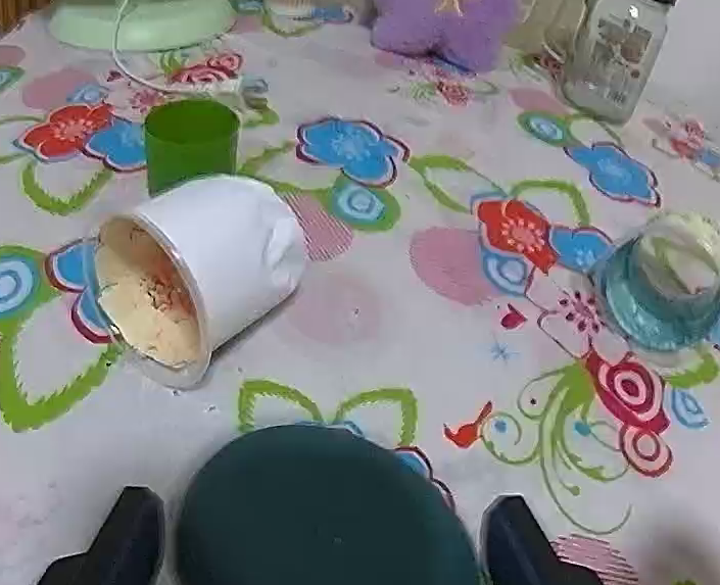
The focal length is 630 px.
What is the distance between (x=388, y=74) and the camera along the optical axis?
1.699ft

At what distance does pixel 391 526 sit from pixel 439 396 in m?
0.17

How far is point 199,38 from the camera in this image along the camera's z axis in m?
0.51

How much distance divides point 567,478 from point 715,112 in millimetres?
634

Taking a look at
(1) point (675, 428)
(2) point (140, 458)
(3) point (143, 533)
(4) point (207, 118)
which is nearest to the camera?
(3) point (143, 533)

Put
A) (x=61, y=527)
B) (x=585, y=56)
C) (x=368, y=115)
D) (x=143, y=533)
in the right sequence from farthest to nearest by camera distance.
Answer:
(x=585, y=56)
(x=368, y=115)
(x=61, y=527)
(x=143, y=533)

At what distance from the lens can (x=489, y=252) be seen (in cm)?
36.1

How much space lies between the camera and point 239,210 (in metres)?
0.24

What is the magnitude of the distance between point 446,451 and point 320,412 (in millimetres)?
56

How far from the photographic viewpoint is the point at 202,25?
512 mm

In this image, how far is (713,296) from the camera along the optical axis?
12.71 inches

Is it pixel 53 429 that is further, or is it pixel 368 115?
pixel 368 115

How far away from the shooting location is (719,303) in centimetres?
29.7

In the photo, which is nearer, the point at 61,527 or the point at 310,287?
the point at 61,527

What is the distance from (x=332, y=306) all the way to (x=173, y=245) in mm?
107

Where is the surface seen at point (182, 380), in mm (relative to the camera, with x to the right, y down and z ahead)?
(-75, 37, 257)

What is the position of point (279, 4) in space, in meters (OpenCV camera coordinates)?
(-0.077, -0.290, 0.580)

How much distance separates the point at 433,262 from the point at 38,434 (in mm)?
220

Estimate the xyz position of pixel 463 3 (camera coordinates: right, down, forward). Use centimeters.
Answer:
(9.4, -25.8, 51.3)

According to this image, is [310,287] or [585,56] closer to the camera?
[310,287]

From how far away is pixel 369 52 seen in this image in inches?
21.60

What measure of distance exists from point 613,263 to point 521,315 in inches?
2.51

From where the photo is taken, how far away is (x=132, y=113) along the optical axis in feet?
1.33
